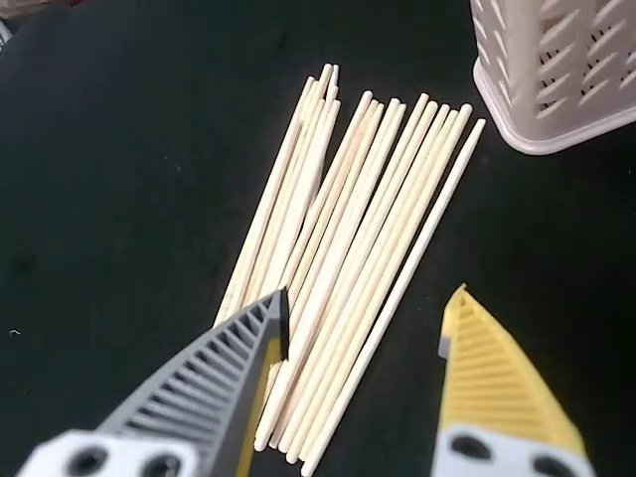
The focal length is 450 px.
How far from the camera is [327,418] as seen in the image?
21.1cm

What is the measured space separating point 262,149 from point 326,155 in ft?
0.137

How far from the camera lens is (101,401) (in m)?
0.262

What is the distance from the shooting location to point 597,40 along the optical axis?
16.0cm

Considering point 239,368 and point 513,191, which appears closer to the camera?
point 239,368

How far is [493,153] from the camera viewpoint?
0.715 ft

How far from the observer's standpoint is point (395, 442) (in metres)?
0.195

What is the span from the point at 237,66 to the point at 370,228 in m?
0.153

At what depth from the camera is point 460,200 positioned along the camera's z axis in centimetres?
21.7

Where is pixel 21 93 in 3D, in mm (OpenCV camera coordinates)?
(-255, -124, 403)

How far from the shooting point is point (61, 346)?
11.45 inches

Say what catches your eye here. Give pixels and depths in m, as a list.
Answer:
- chopsticks (358,239): 0.231 m

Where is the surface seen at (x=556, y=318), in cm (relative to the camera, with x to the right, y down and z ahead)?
(10.2, 3.5, 18.5)

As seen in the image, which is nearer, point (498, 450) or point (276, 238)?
point (498, 450)

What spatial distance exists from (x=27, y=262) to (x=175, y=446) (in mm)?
315

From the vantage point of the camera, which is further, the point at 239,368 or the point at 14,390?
the point at 14,390

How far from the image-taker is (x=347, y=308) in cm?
22.3

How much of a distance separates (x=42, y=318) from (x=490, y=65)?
31.3 cm
